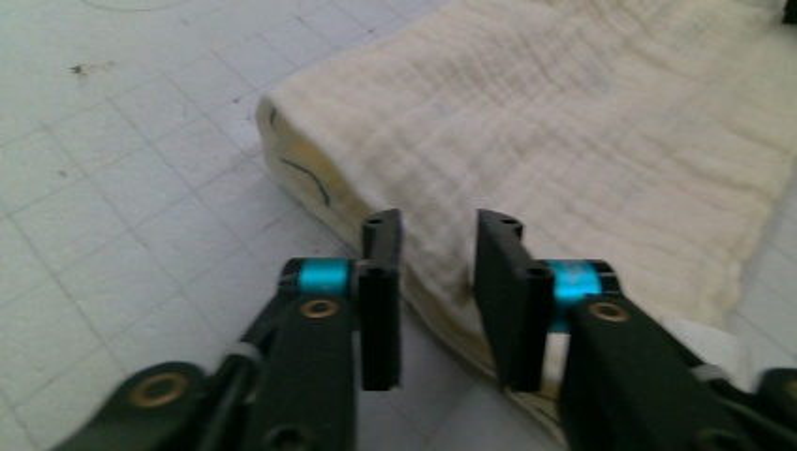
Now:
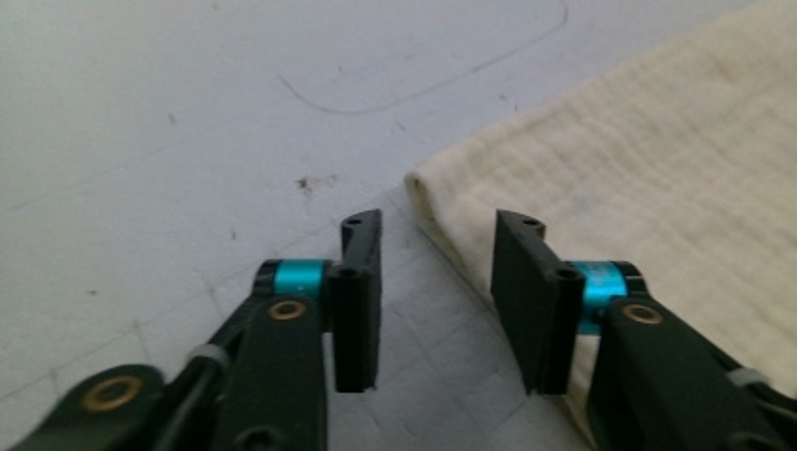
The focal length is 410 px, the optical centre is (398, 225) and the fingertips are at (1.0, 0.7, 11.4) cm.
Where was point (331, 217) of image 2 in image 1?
[107, 94]
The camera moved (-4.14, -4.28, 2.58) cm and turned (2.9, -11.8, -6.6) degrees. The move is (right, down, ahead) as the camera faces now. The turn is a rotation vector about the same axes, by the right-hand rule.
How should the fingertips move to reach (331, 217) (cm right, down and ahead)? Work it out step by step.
Same point in image 1: (107, 94)
Lens distortion: small
With the camera's turn undone = (107, 94) rotated by (-2.9, 11.8, 6.6) degrees = (235, 105)
Shift in y = 105 − 217 = -112 px
Pixels from centre = 105 − 225 = -120 px
Depth = (focal length × move down − pixels from centre × move ahead) / shift = (410 × (-4.28) − (-120) × 2.58) / (-112) = (-1754.8 − (-309.6)) / (-112) = -1445.2 / (-112) = 12.9 cm
Right of the camera = (x − centre x) × depth / focal length = (331 − 398) × 12.9 / 410 = -2.1 cm
Down from the camera = (y − centre y) × depth / focal length = (217 − 225) × 12.9 / 410 = -0.3 cm
From the fingertips = (right, down, depth) − fingertips = (-2.1, -0.3, 12.9) − (1.0, 0.7, 11.4) = (-3.1, -1.0, 1.5) cm
Is that point where the fingertips would close? no
